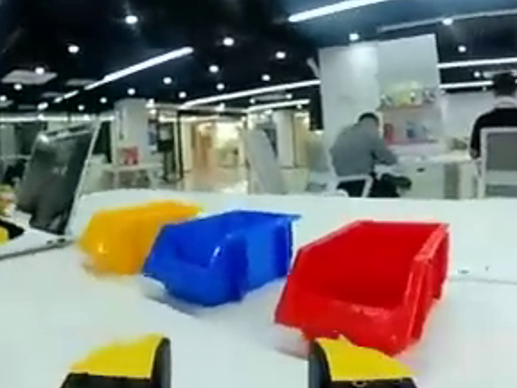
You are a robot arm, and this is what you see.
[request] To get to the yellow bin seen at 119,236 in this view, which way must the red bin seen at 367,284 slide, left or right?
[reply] Left.
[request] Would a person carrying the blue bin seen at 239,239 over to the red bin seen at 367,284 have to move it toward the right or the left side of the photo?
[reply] Right.
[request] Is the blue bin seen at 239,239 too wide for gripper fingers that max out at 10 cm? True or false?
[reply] True.
